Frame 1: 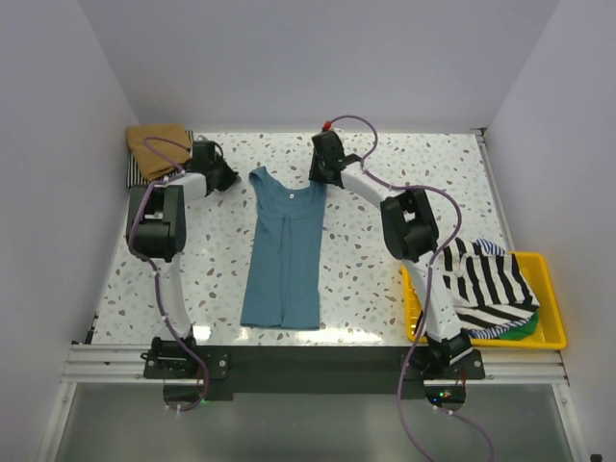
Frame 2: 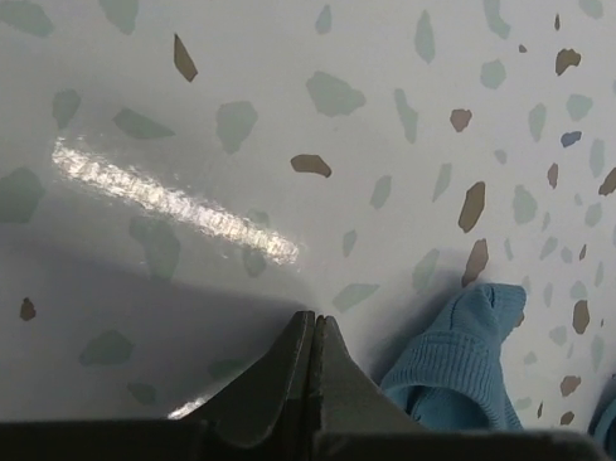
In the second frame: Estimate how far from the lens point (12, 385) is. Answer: From the look of it, point (12, 385) is 0.114 metres from the camera.
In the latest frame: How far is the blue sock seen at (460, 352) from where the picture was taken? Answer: Looking through the camera, the blue sock seen at (460, 352) is about 0.154 metres away.
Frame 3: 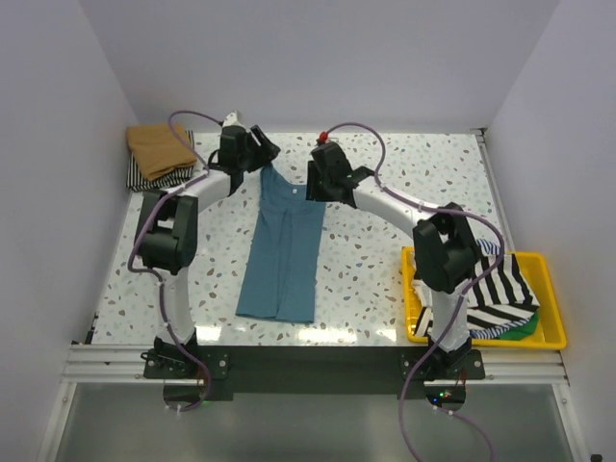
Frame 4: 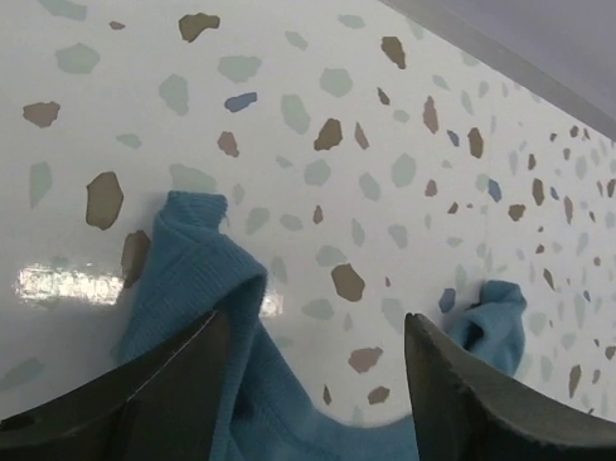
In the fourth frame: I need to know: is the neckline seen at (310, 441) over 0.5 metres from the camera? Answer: no
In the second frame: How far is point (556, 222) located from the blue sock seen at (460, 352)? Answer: A straight line from point (556, 222) to the blue sock seen at (460, 352) would be 0.100 metres long.
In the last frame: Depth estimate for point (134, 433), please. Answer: The camera depth at point (134, 433) is 0.079 metres.
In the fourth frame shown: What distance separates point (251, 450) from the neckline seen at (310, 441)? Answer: The estimated distance from the neckline seen at (310, 441) to point (251, 450) is 0.029 metres.
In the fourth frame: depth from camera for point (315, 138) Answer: Looking through the camera, point (315, 138) is about 0.230 metres away.
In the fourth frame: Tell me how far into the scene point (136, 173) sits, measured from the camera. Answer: Measured from the camera, point (136, 173) is 0.185 metres away.
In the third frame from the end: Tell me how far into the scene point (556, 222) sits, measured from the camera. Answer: Measured from the camera, point (556, 222) is 0.218 metres away.
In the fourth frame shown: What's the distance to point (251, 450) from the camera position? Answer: Along the camera's viewing axis, point (251, 450) is 0.191 metres out.
